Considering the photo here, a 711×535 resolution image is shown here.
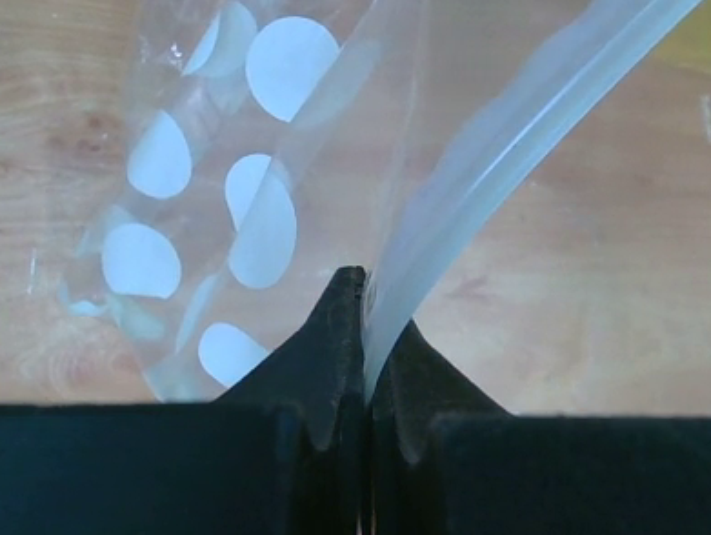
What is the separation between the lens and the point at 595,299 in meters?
0.373

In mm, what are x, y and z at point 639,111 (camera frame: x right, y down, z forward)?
(148, -81, 360)

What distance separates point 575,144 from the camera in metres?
0.358

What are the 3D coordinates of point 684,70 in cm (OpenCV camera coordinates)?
(17.3, -10.3, 36.1)

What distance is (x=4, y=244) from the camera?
31.9 centimetres

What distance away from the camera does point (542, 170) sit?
1.172 feet

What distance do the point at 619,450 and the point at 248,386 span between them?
62 mm

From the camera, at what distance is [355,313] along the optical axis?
12.2 centimetres

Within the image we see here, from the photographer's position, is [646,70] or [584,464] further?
[646,70]

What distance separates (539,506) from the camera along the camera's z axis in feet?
0.107

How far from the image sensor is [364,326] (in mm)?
115

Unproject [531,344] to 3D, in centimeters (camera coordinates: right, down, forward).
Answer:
(9.1, 4.0, 37.1)

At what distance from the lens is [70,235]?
0.323 metres

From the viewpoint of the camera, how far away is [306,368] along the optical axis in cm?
9.6

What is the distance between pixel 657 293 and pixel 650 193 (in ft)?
0.177

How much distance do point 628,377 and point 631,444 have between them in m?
0.377

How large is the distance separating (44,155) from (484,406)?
0.285 metres

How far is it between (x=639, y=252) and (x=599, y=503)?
36.8 centimetres

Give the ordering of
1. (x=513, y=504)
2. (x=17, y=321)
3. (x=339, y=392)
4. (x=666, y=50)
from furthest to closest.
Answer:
(x=666, y=50) > (x=17, y=321) > (x=339, y=392) > (x=513, y=504)

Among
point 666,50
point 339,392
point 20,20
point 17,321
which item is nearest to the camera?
point 339,392

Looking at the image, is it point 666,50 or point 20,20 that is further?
point 666,50

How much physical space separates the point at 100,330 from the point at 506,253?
199 mm

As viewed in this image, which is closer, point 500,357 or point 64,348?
point 64,348
